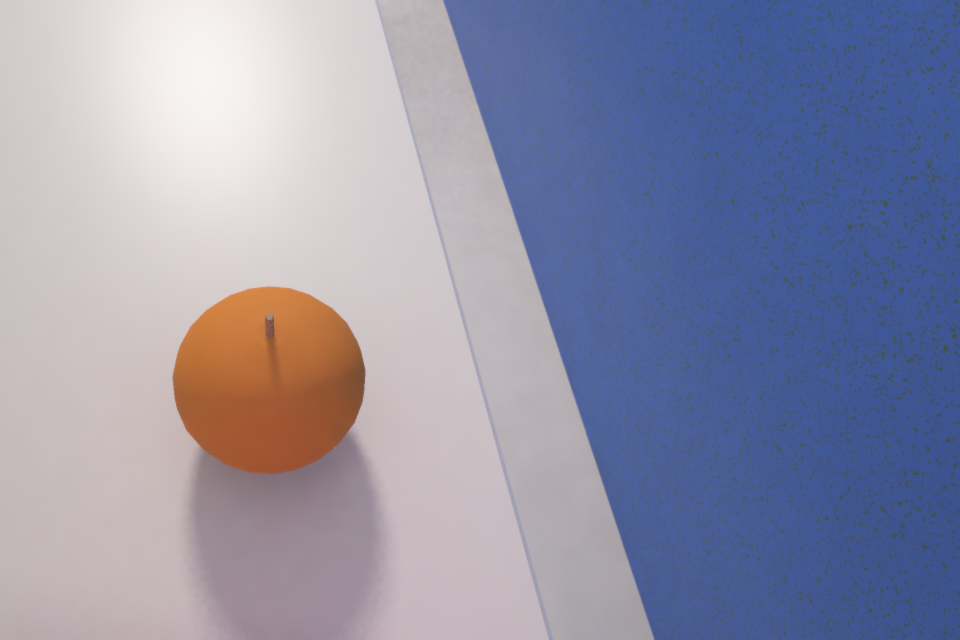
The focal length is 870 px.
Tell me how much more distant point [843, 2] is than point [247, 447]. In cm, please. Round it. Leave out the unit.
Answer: 29
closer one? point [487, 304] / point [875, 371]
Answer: point [875, 371]
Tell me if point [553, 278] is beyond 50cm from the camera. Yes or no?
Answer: Yes
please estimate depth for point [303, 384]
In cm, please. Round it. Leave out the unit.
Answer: 25
